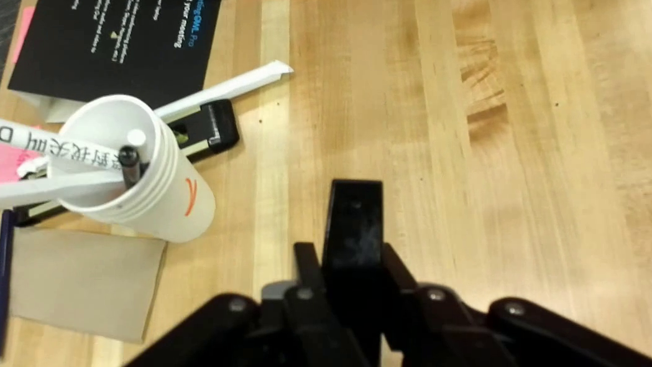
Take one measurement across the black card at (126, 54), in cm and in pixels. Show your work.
True size ≈ 17.3 cm
Opposite edges: (20, 54), (209, 54)
Size in the image = 209 - 20 = 189 px
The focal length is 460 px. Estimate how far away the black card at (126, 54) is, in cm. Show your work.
Depth = focal length · true size / size in the image = 460 · 17.3 / 189 = 42.1 cm
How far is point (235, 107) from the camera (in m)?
0.402
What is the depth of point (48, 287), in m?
0.401
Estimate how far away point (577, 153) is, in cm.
30.0
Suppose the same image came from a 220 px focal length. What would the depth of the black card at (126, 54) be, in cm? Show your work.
Depth = focal length · true size / size in the image = 220 · 17.3 / 189 = 20.1 cm
